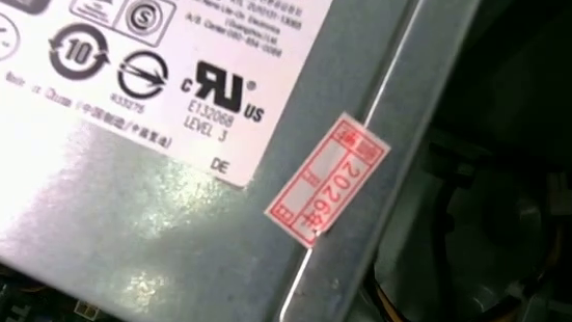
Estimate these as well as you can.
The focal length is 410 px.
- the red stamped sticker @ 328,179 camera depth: 2 in
